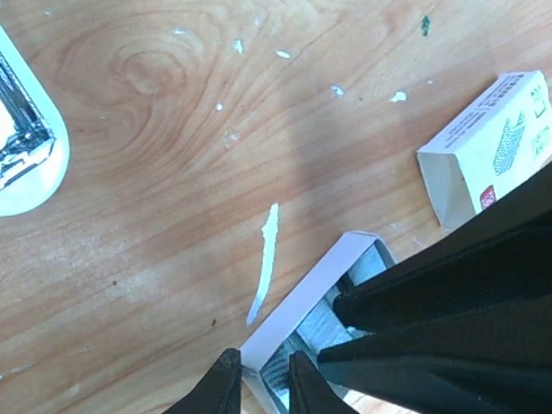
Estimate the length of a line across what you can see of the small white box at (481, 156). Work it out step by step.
Physical size ≈ 5.7 cm
Edge pixels: (431, 202), (548, 96)
Size in the image = sqrt((548 - 431)^2 + (202 - 96)^2) = 158 px
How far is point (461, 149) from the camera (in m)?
0.175
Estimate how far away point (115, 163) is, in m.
0.129
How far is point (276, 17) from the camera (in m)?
0.148
